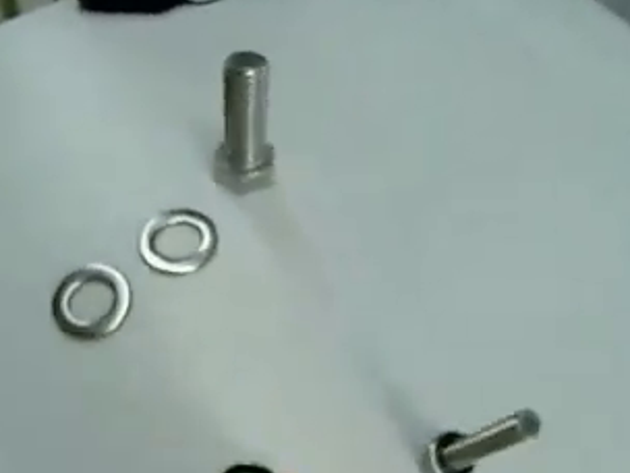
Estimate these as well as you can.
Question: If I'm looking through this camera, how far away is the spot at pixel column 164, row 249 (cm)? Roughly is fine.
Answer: The camera is 19 centimetres from the spot at pixel column 164, row 249.

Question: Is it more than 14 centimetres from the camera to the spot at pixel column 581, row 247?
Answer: yes

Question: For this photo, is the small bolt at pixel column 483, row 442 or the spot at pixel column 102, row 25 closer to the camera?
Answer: the small bolt at pixel column 483, row 442

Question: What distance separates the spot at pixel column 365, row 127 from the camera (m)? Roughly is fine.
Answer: That's 0.26 metres.

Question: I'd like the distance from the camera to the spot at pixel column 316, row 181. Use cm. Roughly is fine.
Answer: Depth: 23 centimetres.

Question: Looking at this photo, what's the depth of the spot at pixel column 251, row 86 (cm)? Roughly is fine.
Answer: The spot at pixel column 251, row 86 sits about 18 centimetres away.

